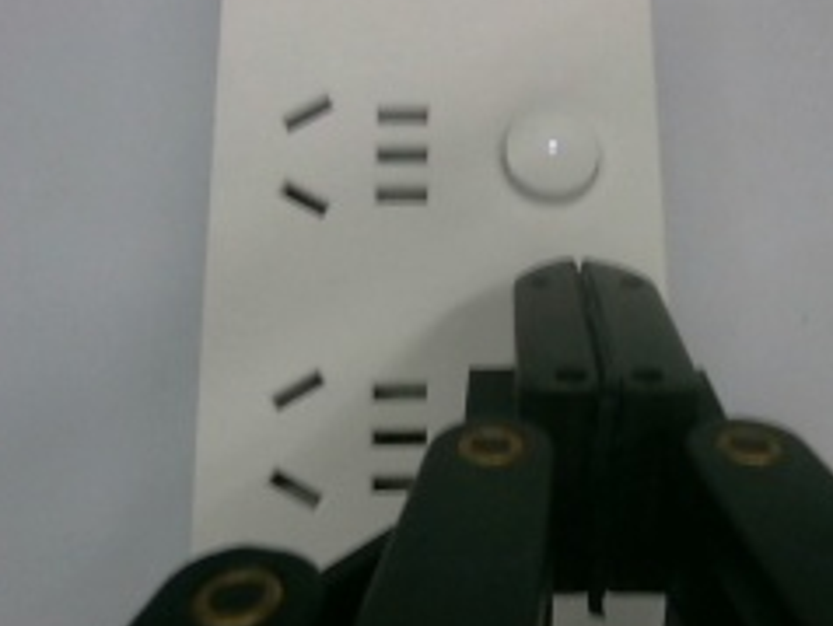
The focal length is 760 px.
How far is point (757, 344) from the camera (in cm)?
14.3
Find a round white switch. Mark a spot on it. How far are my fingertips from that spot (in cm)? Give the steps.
Where the fingertips would meet: pixel (593, 377), depth ≈ 11.2 cm
Round white switch: pixel (551, 155), depth ≈ 11.6 cm
Forward = object depth - fingertip depth = 11.6 - 11.2 = 0.4 cm
Right of the fingertips ≈ -0.6 cm
Down from the fingertips ≈ -3.4 cm
Distance = sqrt(forward^2 + right^2 + down^2) = sqrt(0.4^2 + (-0.6)^2 + (-3.4)^2) = 3.5 cm
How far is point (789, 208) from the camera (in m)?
0.15
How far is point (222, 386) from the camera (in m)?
0.11
